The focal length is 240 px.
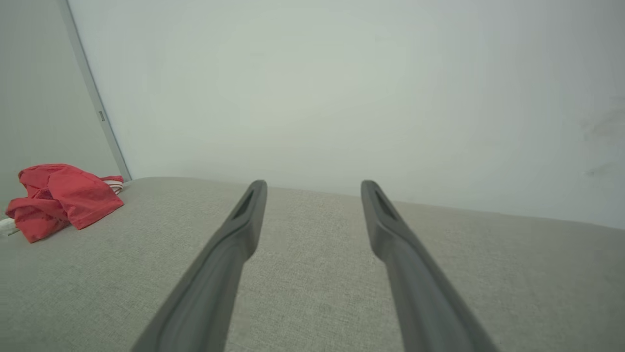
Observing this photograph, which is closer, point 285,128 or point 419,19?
point 419,19

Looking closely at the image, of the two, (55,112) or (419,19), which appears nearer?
(419,19)

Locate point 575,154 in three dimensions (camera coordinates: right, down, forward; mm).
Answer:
(545, -39, 464)

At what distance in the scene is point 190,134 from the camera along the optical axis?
0.80 meters

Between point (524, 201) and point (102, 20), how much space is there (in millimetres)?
1328

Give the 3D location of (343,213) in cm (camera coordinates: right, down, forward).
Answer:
(5.3, 6.7, 40.3)

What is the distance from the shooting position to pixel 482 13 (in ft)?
1.43

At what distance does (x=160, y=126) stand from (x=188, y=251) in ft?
2.24

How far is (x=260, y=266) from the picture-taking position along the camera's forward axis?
296mm

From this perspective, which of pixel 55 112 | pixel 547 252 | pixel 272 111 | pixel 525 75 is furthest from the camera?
pixel 55 112

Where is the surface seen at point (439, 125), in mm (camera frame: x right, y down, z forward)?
(290, -108, 535)

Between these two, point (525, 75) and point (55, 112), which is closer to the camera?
point (525, 75)

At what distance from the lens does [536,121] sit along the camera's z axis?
18.47 inches

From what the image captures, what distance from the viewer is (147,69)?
2.492 feet

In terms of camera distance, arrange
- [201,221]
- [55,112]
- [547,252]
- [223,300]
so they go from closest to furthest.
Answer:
[223,300], [547,252], [201,221], [55,112]

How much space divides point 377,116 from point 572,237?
1.319ft

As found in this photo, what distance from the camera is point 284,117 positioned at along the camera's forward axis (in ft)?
2.16

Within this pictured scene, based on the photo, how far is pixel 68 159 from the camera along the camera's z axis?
81.3cm

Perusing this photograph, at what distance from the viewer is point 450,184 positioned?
57.5 centimetres

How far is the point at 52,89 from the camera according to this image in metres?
0.74

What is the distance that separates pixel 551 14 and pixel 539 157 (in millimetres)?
273

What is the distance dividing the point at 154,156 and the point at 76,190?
52.7 cm

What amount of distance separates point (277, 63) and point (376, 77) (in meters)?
0.25
